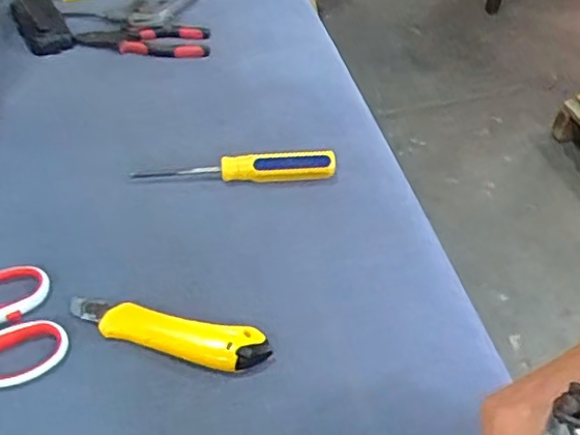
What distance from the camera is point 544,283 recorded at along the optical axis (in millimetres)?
1547

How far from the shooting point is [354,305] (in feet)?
1.881

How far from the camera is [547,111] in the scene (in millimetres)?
1895

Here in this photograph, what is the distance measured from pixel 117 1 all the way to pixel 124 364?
1.778ft

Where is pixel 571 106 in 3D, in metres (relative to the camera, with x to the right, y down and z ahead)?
(0.769, -0.305, 1.784)

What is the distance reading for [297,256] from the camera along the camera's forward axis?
2.019 ft

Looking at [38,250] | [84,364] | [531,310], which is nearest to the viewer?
[84,364]

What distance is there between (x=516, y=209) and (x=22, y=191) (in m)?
1.358

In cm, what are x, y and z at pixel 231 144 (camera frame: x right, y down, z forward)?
(-6.4, -8.0, 72.7)

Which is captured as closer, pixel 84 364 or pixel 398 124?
pixel 84 364

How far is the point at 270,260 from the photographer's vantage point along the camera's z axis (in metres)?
0.613

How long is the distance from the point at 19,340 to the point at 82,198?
16.5 cm

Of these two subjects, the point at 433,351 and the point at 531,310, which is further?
the point at 531,310

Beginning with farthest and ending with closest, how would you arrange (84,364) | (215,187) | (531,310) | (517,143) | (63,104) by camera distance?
(517,143)
(531,310)
(63,104)
(215,187)
(84,364)

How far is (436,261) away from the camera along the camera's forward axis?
625 mm

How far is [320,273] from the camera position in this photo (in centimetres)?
60.1

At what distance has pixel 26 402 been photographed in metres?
0.500

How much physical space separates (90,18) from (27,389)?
50.5 cm

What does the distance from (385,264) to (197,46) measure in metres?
0.392

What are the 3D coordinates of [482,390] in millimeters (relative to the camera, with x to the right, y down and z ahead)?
(157, 142, 534)

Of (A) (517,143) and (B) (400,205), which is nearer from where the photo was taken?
(B) (400,205)

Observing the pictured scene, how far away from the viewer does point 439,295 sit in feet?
1.954

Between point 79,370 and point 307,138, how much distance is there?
1.178ft
